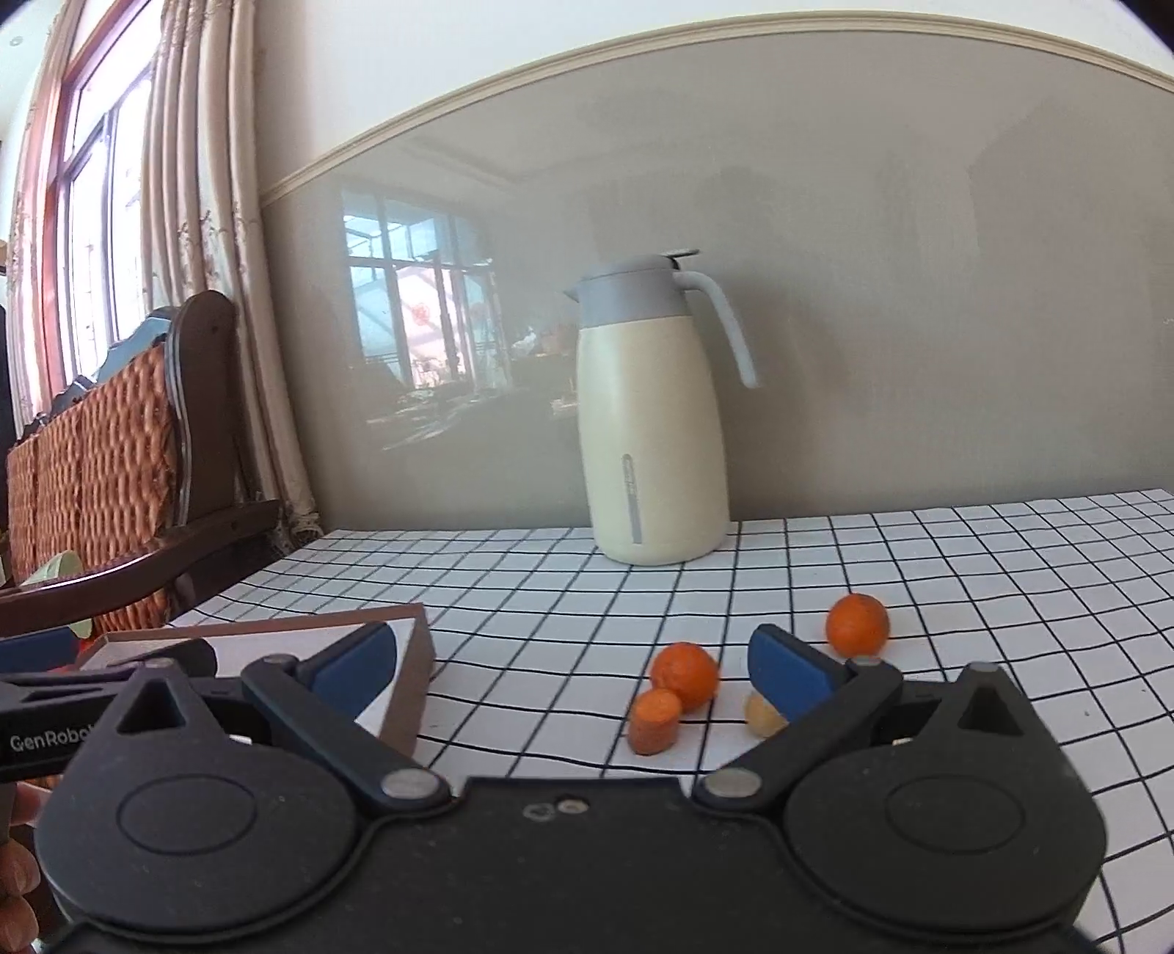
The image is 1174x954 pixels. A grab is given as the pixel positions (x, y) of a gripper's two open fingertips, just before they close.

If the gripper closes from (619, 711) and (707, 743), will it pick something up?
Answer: Yes

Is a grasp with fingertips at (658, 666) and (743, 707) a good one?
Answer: Yes

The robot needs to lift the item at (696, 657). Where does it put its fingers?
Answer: [[621, 757], [729, 677]]

